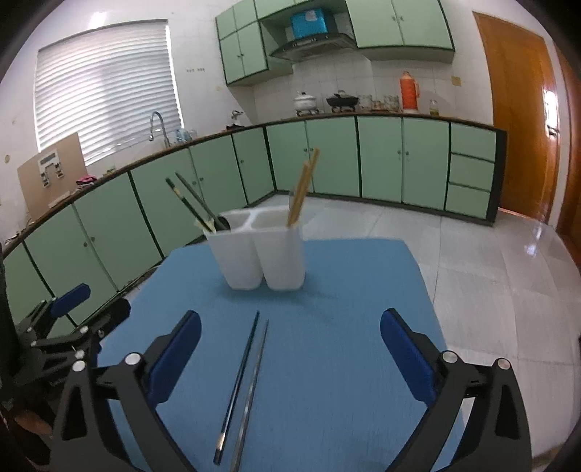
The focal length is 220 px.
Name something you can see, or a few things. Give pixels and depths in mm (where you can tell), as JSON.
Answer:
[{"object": "pale tiled floor", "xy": [490, 272]}, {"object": "blue mat", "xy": [345, 309], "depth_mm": 320}, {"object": "white two-compartment holder", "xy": [265, 254], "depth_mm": 333}]

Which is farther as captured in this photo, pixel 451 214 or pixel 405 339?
pixel 451 214

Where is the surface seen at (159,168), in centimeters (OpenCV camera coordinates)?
(-89.8, -54.1, 126.4)

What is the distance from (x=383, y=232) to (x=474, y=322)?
87.0 cm

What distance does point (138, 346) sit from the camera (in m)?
0.291

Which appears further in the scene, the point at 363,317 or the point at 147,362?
the point at 363,317

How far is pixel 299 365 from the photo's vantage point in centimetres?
25.2

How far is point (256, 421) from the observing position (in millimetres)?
192

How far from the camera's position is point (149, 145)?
5.112ft

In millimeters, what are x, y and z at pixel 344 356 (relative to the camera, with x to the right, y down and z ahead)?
(68, 138, 253)

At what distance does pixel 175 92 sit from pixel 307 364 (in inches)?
95.35

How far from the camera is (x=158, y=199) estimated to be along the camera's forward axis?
1.320 metres

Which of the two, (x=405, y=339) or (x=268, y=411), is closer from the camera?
(x=405, y=339)

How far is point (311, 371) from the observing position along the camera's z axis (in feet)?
0.793

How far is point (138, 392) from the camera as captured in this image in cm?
4.6

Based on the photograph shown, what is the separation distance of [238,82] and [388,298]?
267.7 centimetres

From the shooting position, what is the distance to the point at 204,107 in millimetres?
1905

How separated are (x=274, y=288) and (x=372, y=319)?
17.0 centimetres
